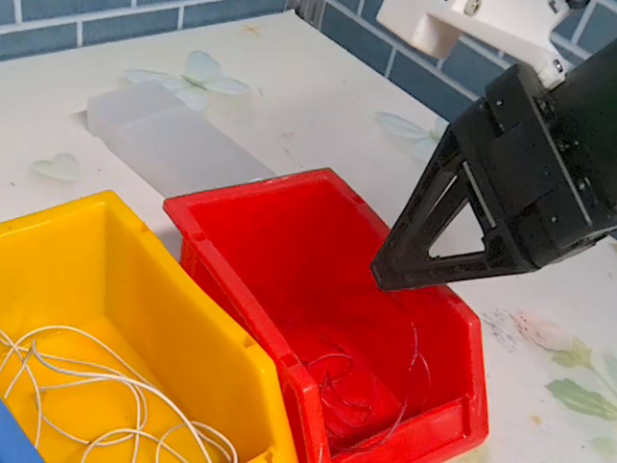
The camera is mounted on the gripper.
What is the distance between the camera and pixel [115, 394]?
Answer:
About 339 millimetres
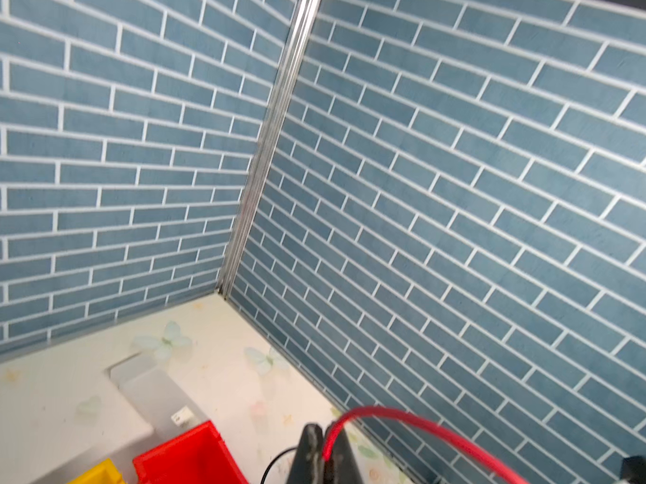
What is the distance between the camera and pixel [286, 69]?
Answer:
About 711 millimetres
